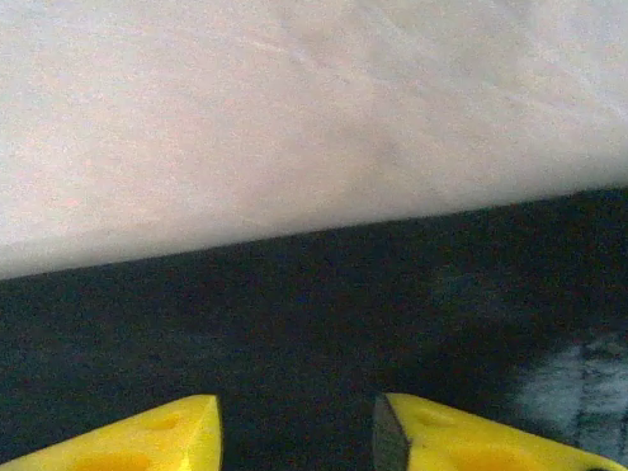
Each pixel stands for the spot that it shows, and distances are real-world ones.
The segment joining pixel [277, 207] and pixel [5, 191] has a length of 63 millimeters.
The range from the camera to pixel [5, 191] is 108 millimeters.
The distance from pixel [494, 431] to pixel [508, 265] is 29 millimeters.
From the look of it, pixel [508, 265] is 90 millimeters from the camera.
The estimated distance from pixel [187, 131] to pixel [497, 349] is 73 millimeters.
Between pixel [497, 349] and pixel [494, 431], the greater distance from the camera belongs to pixel [497, 349].
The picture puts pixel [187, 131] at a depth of 94 millimeters.
